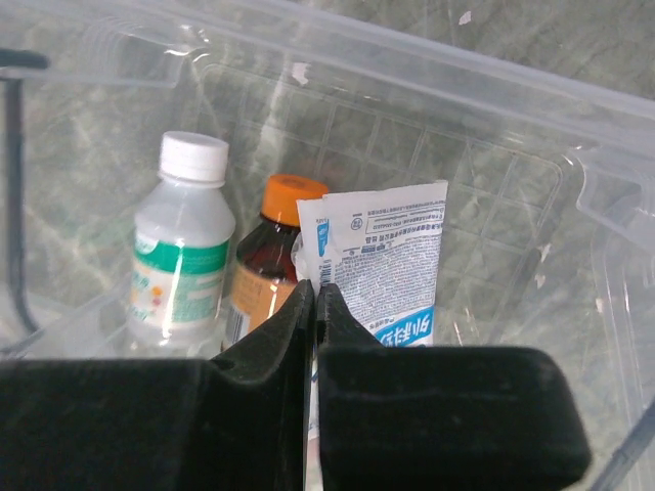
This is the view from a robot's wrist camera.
From the image, the width of the white bottle is estimated at 0.040 m.
The actual length of the white bottle is close to 0.105 m.
